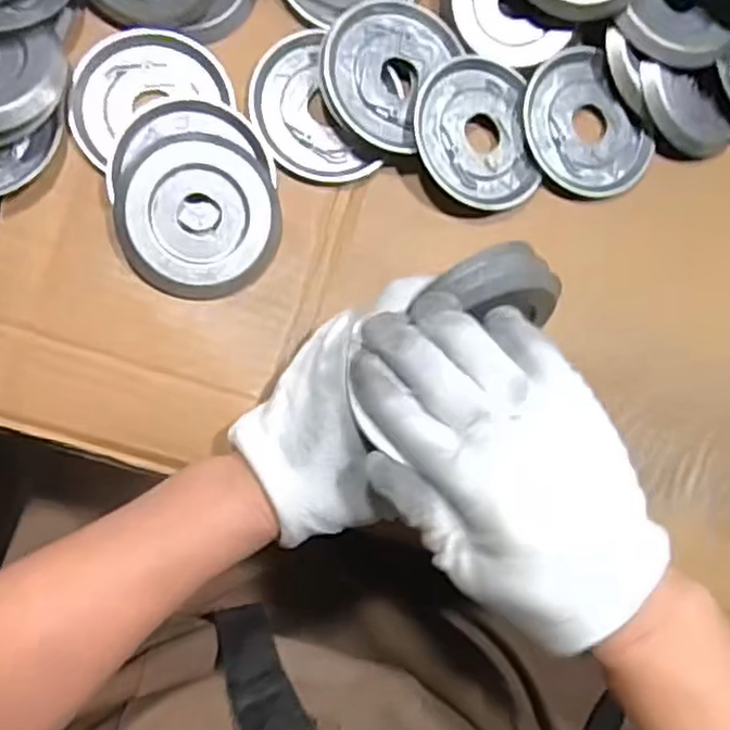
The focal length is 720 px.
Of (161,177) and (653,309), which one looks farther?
(653,309)

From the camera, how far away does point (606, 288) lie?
0.433 m

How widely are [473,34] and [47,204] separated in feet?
0.847

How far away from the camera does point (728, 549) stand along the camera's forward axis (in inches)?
16.93

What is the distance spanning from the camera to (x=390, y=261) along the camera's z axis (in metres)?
0.417

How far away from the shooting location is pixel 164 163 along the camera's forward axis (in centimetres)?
38.0

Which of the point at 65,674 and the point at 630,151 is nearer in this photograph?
the point at 65,674

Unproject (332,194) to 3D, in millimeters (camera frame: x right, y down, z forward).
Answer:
(-18, -97, 410)

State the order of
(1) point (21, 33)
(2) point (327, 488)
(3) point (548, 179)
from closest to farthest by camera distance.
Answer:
1. (2) point (327, 488)
2. (1) point (21, 33)
3. (3) point (548, 179)

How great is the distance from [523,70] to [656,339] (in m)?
0.177

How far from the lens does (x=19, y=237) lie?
15.05 inches

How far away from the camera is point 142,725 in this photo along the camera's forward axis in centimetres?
36.9

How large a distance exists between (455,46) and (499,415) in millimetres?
239

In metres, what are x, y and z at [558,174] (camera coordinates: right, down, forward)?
(0.114, -0.112, 0.422)

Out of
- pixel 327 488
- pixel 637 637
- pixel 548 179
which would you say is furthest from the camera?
pixel 548 179

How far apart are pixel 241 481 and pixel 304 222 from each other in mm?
154

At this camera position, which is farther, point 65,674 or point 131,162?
point 131,162

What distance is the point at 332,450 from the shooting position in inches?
13.22

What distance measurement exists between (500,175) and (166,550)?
0.270 meters

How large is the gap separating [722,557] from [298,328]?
0.285 meters

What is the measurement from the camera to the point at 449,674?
0.485m

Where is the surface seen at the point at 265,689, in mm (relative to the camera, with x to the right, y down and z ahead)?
(-53, 173, 384)

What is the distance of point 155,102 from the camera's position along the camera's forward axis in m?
0.394
